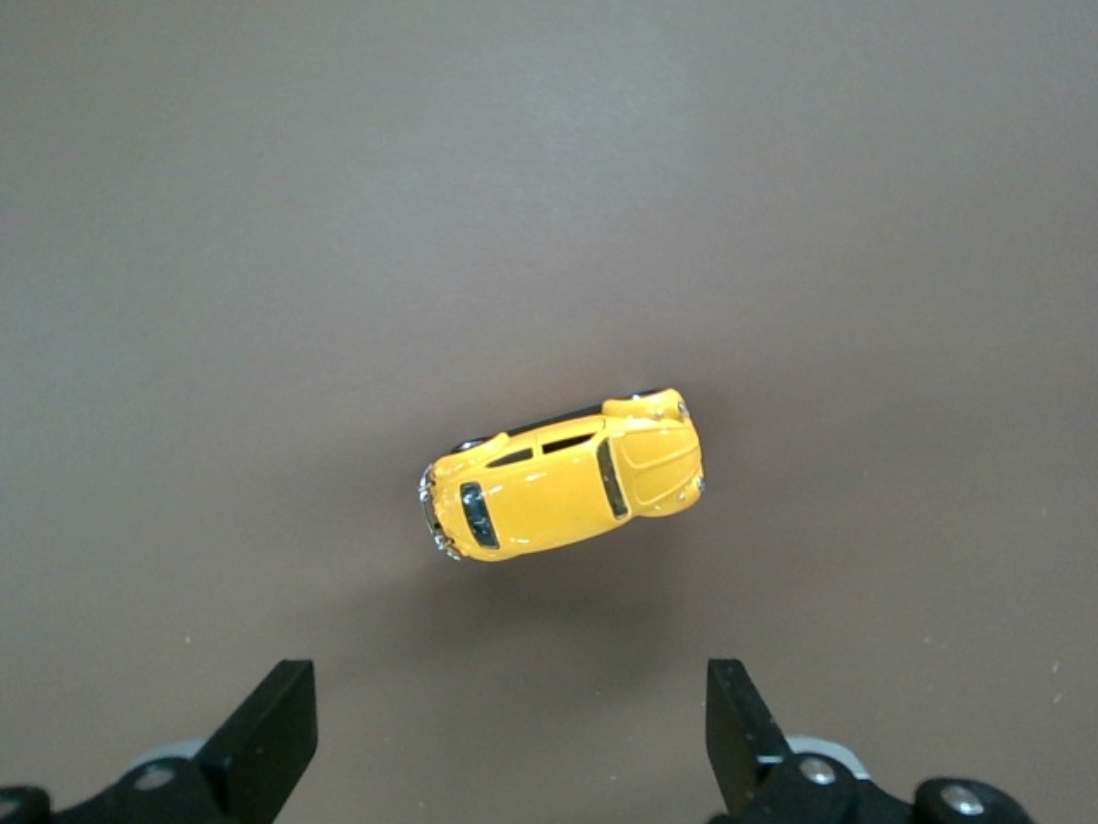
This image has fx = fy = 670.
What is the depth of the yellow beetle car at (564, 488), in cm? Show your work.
Actual span ≈ 4.7 cm
Edge pixels: (545, 421), (579, 540)
Span in the image = √((579 - 545)² + (540 - 421)²) = 124 px
Depth = focal length · actual span / span in the image = 670 · 4.7 / 124 = 25.4 cm
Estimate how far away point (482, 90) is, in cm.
24.4
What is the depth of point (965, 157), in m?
0.25
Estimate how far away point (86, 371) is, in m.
0.26
